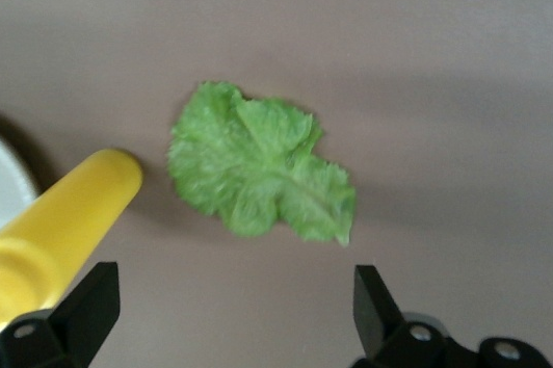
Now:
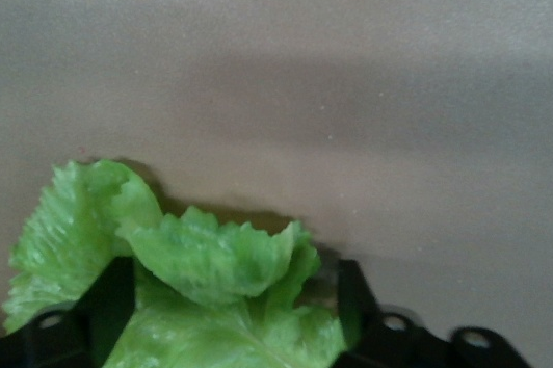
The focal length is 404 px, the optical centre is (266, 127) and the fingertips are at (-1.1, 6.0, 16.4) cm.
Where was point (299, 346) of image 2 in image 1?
[310, 180]
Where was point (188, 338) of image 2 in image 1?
[258, 172]
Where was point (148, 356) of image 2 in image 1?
[239, 181]
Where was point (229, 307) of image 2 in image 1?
[279, 156]
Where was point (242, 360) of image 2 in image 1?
[285, 182]
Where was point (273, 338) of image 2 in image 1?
[298, 174]
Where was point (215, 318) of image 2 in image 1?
[271, 163]
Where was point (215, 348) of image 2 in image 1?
[270, 179]
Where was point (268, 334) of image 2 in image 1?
[296, 171]
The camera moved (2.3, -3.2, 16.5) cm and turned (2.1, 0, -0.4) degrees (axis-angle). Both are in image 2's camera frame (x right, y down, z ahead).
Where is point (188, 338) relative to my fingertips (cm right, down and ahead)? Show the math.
In image 1: (258, 172)
Lens distortion: small
With the camera's turn undone = (258, 172) rotated by (-2.1, 0, 0.4) degrees = (258, 187)
Shift in y = 187 − 338 = -151 px
Pixels from centre = 187 − 127 = 60 px
Depth = (focal length × move down − pixels from centre × move ahead) / shift = (404 × (-3.2) − 60 × 16.5) / (-151) = (-1292.8 − 990) / (-151) = -2282.8 / (-151) = 15.1 cm
Right of the camera = (x − centre x) × depth / focal length = (188 − 266) × 15.1 / 404 = -2.9 cm
Down from the camera = (y − centre y) × depth / focal length = (338 − 127) × 15.1 / 404 = 7.9 cm
From the fingertips = (right, down, depth) − fingertips = (-2.9, 7.9, 15.1) − (-1.1, 6.0, 16.4) = (-1.8, 1.9, -1.3) cm
Would the fingertips close on that exact spot? no
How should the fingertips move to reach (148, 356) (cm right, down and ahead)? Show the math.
In image 1: (239, 181)
Lens distortion: small
With the camera's turn undone = (239, 181) rotated by (-2.1, 0, 0.4) degrees = (238, 196)
Shift in y = 196 − 356 = -160 px
Pixels from centre = 196 − 127 = 69 px
Depth = (focal length × move down − pixels from centre × move ahead) / shift = (404 × (-3.2) − 69 × 16.5) / (-160) = (-1292.8 − 1138.5) / (-160) = -2431.3 / (-160) = 15.2 cm
Right of the camera = (x − centre x) × depth / focal length = (148 − 266) × 15.2 / 404 = -4.4 cm
Down from the camera = (y − centre y) × depth / focal length = (356 − 127) × 15.2 / 404 = 8.6 cm
From the fingertips = (right, down, depth) − fingertips = (-4.4, 8.6, 15.2) − (-1.1, 6.0, 16.4) = (-3.3, 2.6, -1.2) cm
Would the fingertips close on that exact spot? no
